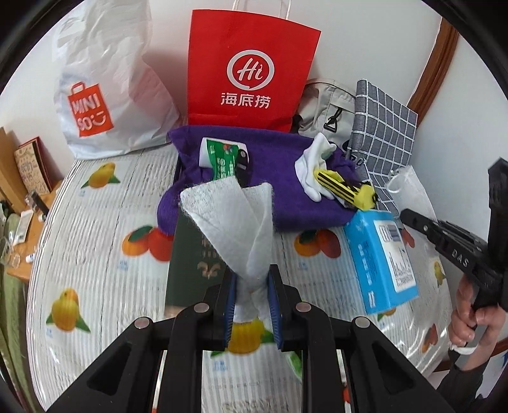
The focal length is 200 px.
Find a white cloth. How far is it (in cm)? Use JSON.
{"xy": [313, 158], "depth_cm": 31.2}
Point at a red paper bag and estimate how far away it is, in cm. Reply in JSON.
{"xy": [249, 62], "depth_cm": 26.0}
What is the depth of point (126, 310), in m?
0.18
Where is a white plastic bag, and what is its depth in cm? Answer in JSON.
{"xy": [113, 105], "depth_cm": 20.2}
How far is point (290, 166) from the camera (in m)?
0.37
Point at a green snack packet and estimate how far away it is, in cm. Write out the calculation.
Location: (221, 154)
Edges: (209, 159), (236, 159)
Size in the image = 236 - 209 = 27 px
Physical size ≈ 4.2 cm
Depth = focal length · physical size / size in the image = 200 · 4.2 / 27 = 31.1 cm
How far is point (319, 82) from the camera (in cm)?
33.1
